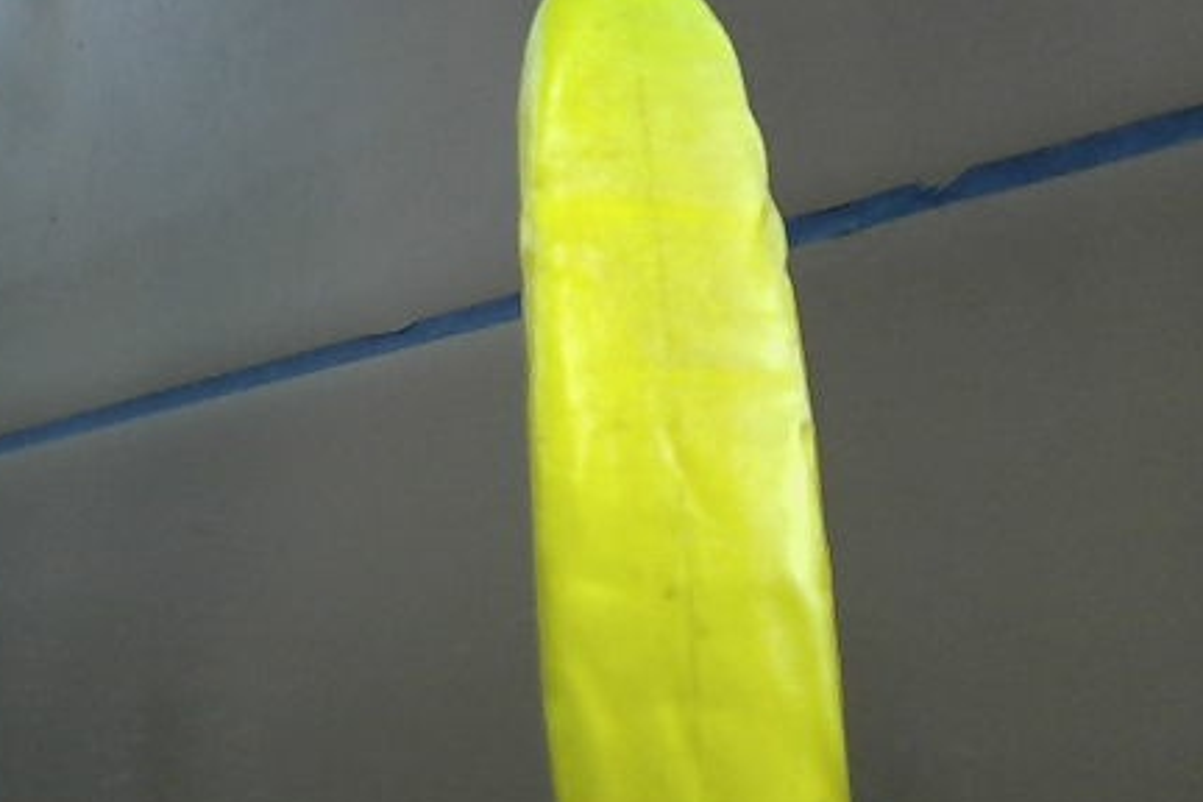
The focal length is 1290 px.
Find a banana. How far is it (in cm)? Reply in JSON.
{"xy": [689, 672], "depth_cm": 12.0}
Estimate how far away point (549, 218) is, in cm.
13.9
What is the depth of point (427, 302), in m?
0.512
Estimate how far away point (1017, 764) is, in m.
0.360
